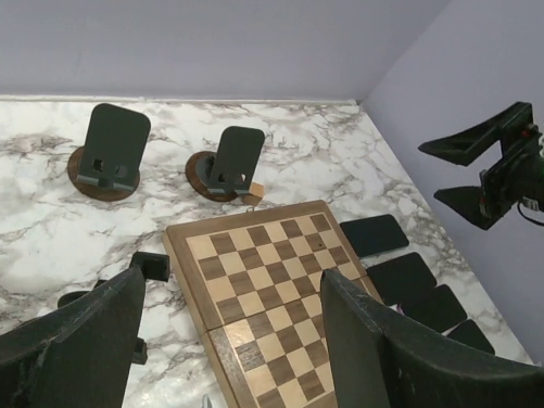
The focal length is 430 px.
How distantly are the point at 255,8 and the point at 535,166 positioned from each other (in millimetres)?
436

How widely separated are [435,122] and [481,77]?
118 millimetres

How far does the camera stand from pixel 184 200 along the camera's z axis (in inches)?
23.74

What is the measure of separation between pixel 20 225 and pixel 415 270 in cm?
61.6

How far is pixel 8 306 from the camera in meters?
0.414

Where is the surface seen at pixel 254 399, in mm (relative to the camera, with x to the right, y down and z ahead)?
(-19, 218, 461)

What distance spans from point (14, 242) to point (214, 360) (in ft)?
0.853

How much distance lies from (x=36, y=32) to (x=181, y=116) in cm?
24.2

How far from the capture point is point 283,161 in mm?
762

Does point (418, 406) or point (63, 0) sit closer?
point (418, 406)

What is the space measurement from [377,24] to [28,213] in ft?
2.225

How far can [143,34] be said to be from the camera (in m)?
0.591

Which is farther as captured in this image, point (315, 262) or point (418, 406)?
point (315, 262)

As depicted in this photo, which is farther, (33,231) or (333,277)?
(33,231)

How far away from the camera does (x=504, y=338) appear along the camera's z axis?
0.782 meters

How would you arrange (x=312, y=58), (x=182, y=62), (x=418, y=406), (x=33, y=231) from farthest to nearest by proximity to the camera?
(x=312, y=58), (x=182, y=62), (x=33, y=231), (x=418, y=406)

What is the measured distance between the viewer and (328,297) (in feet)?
0.451

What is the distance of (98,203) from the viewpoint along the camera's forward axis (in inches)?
20.99

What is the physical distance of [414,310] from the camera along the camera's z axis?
2.281 feet

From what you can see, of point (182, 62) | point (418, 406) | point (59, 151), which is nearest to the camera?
point (418, 406)

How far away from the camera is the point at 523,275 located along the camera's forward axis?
2.660 feet

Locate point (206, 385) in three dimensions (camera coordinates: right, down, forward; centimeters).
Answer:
(-7.4, 20.6, 46.8)

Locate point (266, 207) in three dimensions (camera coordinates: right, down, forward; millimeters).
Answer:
(-9, 7, 674)
